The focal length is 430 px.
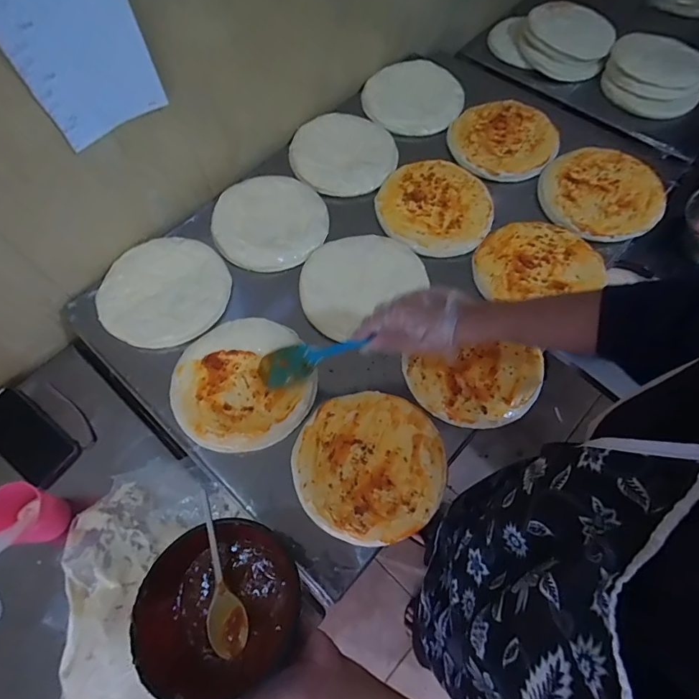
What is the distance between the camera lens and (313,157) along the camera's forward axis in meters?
0.787

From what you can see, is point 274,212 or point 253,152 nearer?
point 274,212

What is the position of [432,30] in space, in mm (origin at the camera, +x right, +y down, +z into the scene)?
(232, -886, 1198)

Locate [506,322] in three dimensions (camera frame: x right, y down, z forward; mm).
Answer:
(169, -29, 458)

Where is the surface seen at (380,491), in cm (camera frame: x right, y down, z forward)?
(3.9, 17.9, 53.5)

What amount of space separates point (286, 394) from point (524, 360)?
34.0cm

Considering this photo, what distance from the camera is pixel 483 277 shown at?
2.269 ft

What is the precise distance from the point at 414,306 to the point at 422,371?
16.1 centimetres

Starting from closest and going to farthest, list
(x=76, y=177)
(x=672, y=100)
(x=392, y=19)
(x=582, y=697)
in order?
(x=582, y=697) < (x=76, y=177) < (x=672, y=100) < (x=392, y=19)

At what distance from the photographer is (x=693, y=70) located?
0.978 m

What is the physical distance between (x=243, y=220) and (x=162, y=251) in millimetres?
143

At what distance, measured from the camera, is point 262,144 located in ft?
2.708

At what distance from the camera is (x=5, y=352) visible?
0.676 metres

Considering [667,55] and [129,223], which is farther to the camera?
[667,55]

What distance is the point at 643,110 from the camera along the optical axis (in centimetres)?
96.7

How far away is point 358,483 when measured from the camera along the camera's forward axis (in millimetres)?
539

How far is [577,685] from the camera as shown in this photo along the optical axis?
0.230 metres

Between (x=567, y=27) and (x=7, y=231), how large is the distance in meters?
1.262

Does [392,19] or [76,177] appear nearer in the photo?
[76,177]

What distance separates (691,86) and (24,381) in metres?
1.481

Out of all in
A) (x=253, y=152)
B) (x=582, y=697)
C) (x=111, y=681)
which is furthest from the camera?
(x=253, y=152)

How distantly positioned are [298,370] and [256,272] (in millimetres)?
234

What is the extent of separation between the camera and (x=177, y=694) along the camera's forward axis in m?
0.329
